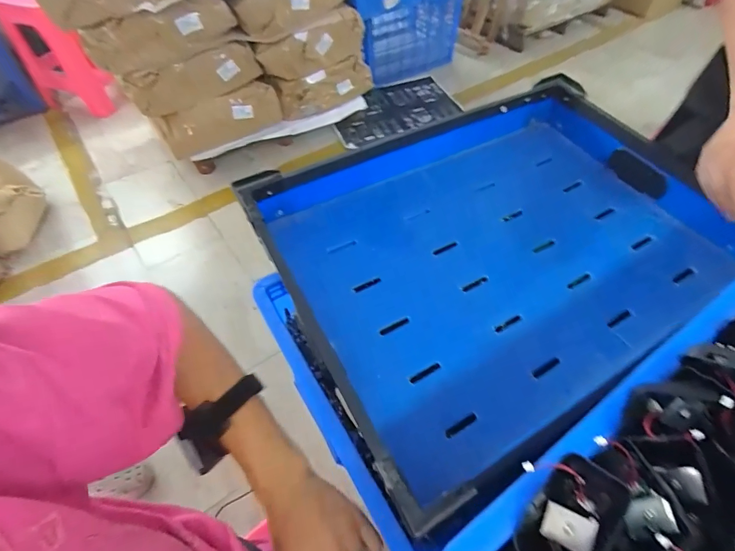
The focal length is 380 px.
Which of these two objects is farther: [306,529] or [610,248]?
[610,248]

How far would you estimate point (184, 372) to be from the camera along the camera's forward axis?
0.380m

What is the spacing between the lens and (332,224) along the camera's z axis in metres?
0.581

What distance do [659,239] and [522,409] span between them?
0.375 meters

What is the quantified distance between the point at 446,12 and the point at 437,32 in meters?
0.121

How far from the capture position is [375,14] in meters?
1.900

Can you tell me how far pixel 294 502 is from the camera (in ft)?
1.158

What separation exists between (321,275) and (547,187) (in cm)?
41.7

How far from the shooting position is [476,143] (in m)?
0.688

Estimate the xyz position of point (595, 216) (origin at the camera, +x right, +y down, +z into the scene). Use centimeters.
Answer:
(37.9, -9.8, 59.9)

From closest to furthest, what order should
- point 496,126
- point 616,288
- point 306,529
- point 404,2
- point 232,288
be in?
point 306,529 → point 616,288 → point 496,126 → point 232,288 → point 404,2

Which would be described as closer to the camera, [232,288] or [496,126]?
[496,126]

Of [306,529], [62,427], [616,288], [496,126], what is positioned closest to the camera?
[62,427]

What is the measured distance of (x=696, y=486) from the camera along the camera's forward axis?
8.71 inches

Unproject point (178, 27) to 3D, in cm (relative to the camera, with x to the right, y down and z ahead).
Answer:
(-70.8, -93.9, 151.3)

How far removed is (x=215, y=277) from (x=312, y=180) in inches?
40.85

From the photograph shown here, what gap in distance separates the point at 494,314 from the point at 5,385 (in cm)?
46.8

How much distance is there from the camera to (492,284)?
53.1cm

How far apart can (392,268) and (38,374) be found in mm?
393

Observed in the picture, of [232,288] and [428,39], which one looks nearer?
[232,288]

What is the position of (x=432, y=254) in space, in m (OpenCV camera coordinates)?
(0.100, -0.031, 0.559)

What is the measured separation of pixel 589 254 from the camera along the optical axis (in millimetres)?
555

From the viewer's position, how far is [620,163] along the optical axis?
2.072 feet
